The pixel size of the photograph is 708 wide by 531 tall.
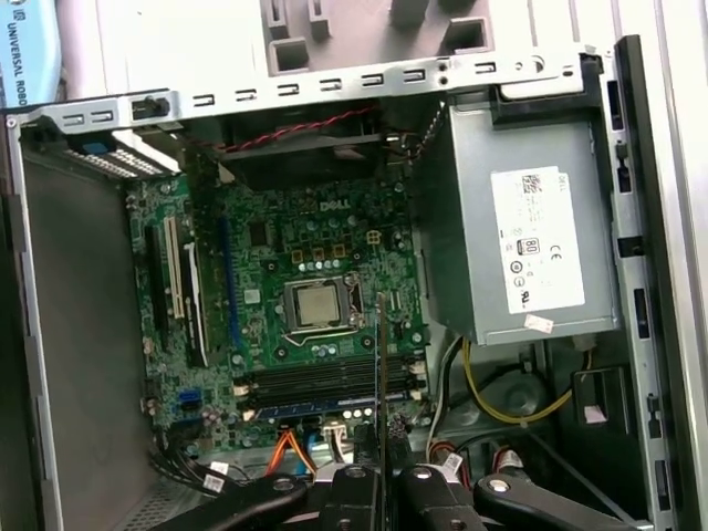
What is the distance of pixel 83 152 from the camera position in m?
0.259

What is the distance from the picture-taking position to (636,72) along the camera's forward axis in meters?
0.227

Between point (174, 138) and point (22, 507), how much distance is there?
8.89 inches

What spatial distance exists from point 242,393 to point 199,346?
0.072 meters

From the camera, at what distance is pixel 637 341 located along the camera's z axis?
230 mm

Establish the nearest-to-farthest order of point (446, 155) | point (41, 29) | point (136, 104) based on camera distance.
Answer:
point (136, 104)
point (446, 155)
point (41, 29)

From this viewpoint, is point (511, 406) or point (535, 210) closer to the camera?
point (535, 210)

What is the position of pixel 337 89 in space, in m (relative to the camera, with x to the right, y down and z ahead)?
(-0.008, -0.094, 0.226)

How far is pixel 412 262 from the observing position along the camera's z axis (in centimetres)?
38.1

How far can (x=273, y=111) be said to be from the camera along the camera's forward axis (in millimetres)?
229

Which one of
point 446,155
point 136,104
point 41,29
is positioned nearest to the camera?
point 136,104

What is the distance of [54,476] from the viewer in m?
0.232

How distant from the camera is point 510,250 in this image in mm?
240

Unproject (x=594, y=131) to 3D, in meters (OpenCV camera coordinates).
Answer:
(0.133, -0.077, 0.238)

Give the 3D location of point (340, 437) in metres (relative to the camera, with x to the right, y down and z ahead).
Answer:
(-0.010, 0.134, 0.354)

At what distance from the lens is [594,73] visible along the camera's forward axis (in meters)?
0.231

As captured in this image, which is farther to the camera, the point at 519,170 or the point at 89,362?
the point at 89,362

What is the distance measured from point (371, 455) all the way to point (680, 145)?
0.425 metres

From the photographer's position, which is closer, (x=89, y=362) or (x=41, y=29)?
(x=89, y=362)

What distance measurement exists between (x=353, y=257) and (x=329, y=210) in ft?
0.150

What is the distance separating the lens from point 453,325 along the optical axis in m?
0.299

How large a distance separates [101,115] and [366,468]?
0.217m
